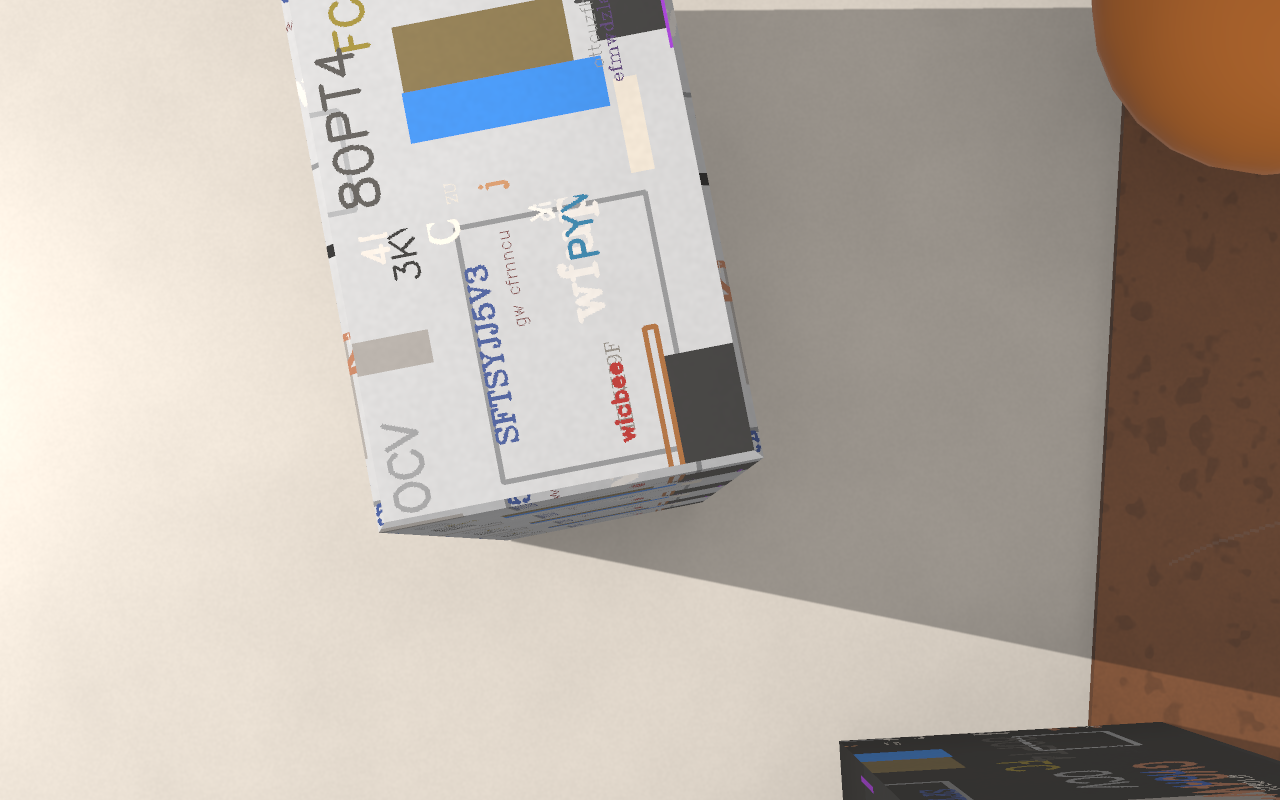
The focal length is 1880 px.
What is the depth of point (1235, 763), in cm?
27.9
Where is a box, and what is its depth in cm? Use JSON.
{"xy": [522, 260], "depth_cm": 17.6}
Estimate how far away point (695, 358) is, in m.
0.176
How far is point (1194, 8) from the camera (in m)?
0.303
